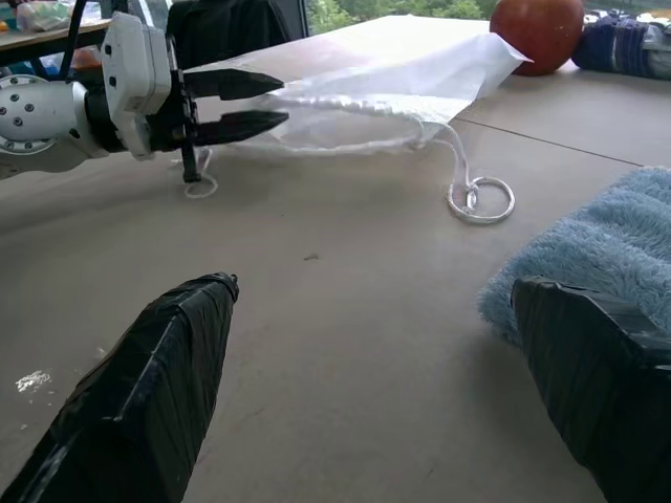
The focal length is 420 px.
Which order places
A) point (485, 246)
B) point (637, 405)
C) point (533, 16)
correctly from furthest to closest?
point (533, 16), point (485, 246), point (637, 405)

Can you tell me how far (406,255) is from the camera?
213mm

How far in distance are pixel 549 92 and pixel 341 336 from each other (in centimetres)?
33.8

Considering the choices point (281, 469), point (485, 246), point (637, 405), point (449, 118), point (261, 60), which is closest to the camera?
point (637, 405)

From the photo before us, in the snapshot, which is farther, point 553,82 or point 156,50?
point 553,82

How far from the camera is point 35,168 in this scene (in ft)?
0.923

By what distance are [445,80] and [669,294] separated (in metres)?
0.253

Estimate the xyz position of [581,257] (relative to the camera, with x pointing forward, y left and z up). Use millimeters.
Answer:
(147, -90, -3)

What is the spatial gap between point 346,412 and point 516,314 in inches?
2.88

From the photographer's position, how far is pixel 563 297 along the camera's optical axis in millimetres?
81

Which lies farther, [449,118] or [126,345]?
[449,118]

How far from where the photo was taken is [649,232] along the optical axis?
0.147 meters

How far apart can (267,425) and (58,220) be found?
9.37 inches

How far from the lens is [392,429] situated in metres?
0.139

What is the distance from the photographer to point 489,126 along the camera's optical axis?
32.5 centimetres

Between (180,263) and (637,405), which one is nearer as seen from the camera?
(637,405)

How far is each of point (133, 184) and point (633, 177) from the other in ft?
1.052

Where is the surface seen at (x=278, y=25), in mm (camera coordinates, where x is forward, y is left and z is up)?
(894, 110, 488)

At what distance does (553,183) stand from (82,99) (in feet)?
0.989

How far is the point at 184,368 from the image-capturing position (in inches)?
2.71

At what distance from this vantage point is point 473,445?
0.129 metres

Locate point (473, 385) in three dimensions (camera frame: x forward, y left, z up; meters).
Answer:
(0.147, -0.051, -0.048)

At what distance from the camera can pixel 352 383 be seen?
0.156m
